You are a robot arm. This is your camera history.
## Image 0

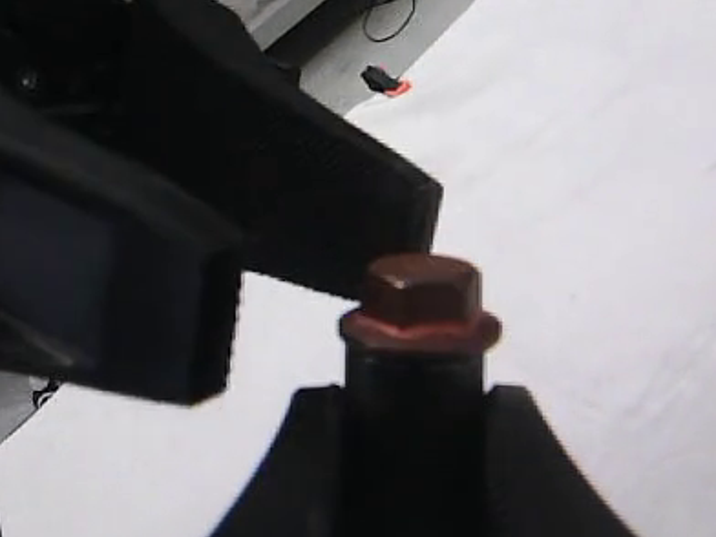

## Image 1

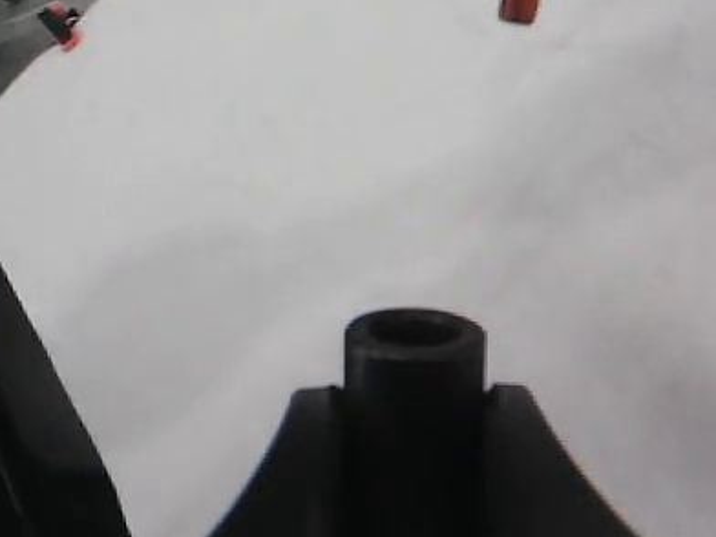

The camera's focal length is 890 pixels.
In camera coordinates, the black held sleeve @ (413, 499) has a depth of 0.107 m.
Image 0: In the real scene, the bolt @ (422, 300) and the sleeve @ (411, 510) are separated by 0.024 m, point to point.
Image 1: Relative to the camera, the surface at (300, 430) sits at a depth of 0.106 m.
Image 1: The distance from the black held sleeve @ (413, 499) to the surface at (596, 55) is 0.366 m.
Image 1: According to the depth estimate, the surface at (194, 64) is 0.592 m from the camera.
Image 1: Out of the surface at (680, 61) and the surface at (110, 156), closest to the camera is the surface at (680, 61).
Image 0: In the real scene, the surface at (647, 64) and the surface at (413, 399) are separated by 0.516 m, point to point.
